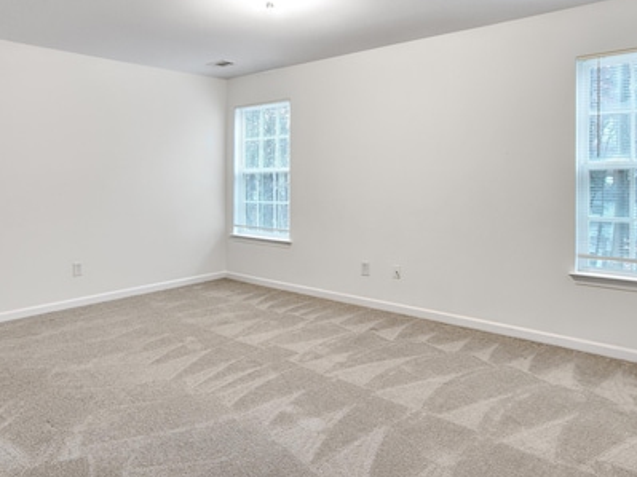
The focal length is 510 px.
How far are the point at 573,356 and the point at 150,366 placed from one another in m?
2.88

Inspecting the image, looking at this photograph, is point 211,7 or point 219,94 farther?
point 219,94

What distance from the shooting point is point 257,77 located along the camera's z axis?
18.4ft

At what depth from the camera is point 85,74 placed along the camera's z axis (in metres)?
4.56

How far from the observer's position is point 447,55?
13.9ft

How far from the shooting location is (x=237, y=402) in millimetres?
2811

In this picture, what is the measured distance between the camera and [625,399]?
9.98 feet

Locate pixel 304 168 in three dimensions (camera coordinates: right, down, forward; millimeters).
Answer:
(-166, -743, 5297)

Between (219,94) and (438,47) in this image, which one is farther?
(219,94)

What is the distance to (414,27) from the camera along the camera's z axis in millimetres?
4030

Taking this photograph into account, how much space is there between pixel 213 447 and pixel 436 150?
306 cm

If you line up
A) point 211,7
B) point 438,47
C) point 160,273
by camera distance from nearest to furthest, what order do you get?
point 211,7, point 438,47, point 160,273

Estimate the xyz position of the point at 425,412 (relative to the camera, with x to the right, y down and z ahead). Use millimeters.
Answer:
(548, 909, 2781)

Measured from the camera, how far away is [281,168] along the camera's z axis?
560cm

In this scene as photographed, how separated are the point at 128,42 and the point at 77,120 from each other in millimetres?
939

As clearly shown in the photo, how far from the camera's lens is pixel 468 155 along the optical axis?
423 centimetres

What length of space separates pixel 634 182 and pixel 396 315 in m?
2.07

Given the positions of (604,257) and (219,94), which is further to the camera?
(219,94)

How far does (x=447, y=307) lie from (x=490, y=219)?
2.73 feet

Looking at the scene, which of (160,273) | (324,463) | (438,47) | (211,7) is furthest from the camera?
(160,273)

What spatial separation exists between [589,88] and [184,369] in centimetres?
339

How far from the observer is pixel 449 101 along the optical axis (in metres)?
4.28

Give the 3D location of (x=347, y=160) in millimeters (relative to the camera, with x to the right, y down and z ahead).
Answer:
(264, -770, 4962)
